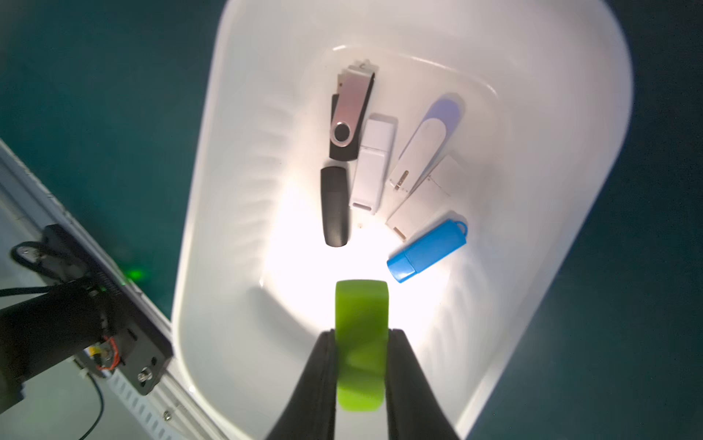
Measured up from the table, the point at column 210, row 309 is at 5.2 cm.
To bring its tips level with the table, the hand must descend 8.7 cm.
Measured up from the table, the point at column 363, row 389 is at 9.9 cm.
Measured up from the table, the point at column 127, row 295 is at 0.0 cm.
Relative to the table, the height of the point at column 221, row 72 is 7.3 cm.
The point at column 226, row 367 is 5.8 cm above the table.
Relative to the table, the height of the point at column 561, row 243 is 6.3 cm.
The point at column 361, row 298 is 9.7 cm above the table.
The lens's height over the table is 17.0 cm.
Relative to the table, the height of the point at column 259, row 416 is 6.5 cm.
